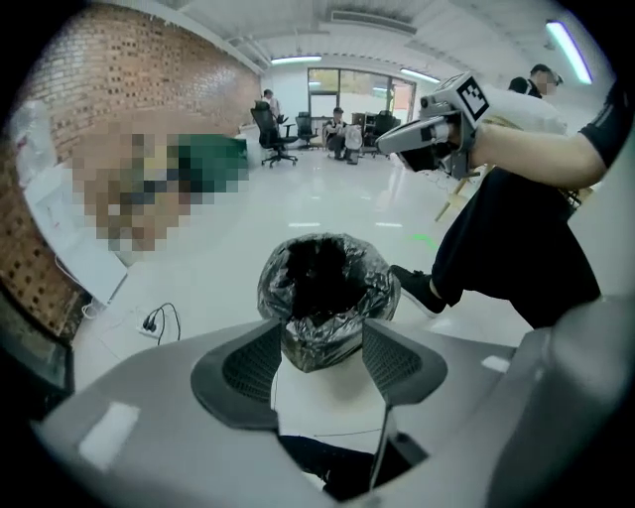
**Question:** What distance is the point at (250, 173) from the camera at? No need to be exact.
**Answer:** It's roughly 7 ft from the lens.

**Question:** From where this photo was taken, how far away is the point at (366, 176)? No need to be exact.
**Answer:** Depth: 6 ft.

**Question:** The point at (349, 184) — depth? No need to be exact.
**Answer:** It's roughly 5 ft from the lens.

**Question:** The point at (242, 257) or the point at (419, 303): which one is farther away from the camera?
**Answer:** It's the point at (242, 257).

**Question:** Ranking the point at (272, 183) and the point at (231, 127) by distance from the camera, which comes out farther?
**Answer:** Looks like the point at (231, 127).

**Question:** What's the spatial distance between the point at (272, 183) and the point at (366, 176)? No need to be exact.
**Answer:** Around 4 ft.

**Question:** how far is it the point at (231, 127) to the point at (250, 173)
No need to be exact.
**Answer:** That's roughly 5 ft.

